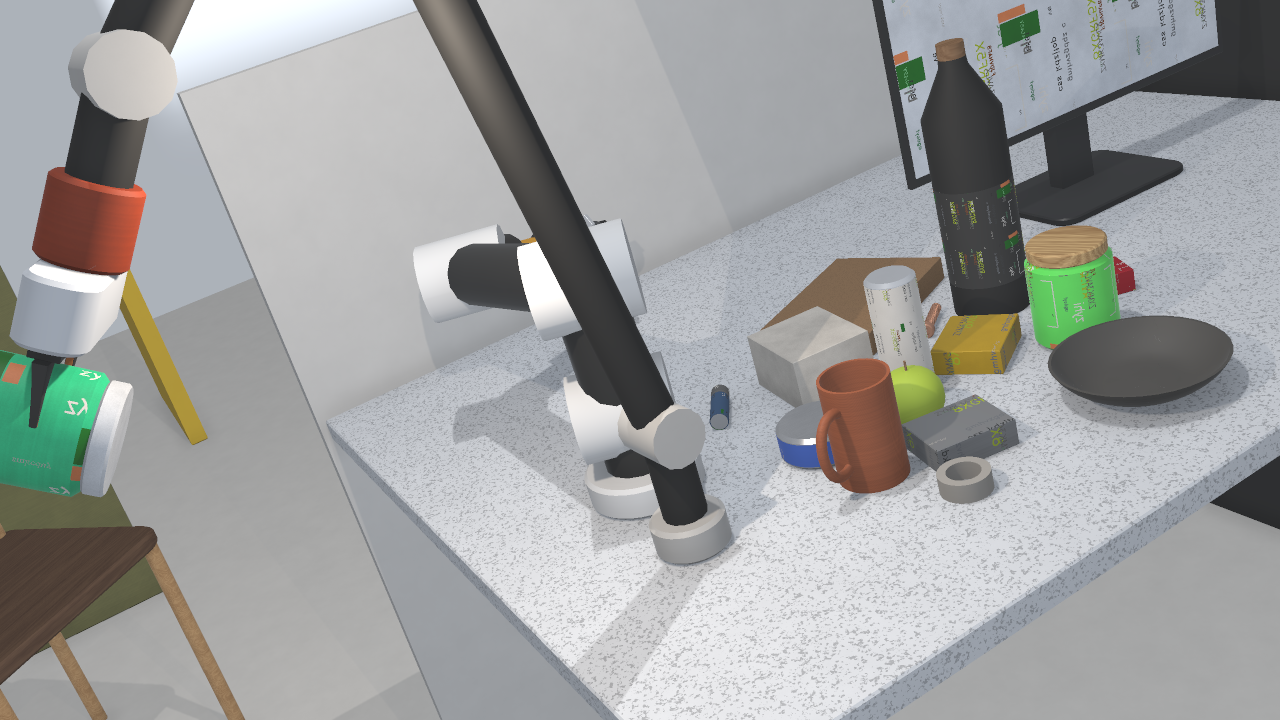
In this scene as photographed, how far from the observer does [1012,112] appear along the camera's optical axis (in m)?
1.62

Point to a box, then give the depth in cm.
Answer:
(976,344), 132.9 cm

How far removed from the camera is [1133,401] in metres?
1.15

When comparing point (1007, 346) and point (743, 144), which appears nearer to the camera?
point (1007, 346)

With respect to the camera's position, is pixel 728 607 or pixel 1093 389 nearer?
pixel 728 607

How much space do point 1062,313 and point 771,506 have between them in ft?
1.22

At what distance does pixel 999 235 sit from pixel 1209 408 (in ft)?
1.06

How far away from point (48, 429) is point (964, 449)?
76.9cm

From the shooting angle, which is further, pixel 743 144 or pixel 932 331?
pixel 743 144

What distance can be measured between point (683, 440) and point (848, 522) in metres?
0.17

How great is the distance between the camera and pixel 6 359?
32.76 inches

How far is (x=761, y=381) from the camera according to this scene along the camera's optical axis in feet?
4.70

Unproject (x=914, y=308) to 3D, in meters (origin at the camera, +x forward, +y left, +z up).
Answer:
(1.278, -0.278, 0.052)

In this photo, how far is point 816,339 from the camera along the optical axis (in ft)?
4.47

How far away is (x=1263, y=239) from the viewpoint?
1435mm

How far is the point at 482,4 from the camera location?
166.6 centimetres

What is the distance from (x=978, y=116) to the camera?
1.34 m

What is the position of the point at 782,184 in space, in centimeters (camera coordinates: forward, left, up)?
(196.6, -22.2, 27.3)
